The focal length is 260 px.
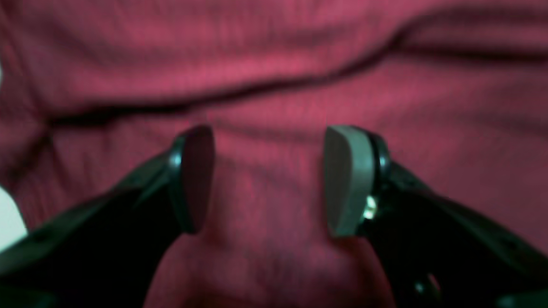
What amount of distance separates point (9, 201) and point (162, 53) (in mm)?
150

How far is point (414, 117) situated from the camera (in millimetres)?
140

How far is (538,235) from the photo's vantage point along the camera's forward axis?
13.6 centimetres

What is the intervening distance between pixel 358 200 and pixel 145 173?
2.69 inches

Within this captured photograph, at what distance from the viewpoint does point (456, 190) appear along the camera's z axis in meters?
0.140

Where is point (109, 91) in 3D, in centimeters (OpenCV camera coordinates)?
(-9.1, -3.4, 14.2)

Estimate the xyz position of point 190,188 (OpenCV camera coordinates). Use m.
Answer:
(-0.029, 0.012, 0.090)

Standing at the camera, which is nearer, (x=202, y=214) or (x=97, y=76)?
(x=202, y=214)

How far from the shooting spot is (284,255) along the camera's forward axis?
147 millimetres

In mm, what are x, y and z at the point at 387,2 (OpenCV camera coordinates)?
(56, -75, 129)

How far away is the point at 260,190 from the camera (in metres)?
0.148

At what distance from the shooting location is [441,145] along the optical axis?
0.140 metres

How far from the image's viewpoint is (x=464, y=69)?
136 mm

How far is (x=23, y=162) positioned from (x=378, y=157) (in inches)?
7.76

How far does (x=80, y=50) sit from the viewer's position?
0.467ft

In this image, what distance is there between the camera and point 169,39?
0.142 meters

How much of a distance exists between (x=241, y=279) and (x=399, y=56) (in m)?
0.155

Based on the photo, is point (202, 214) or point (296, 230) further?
point (296, 230)

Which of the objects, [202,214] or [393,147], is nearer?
[202,214]

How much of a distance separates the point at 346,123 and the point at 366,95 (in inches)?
0.72

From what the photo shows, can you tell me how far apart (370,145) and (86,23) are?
6.33 inches
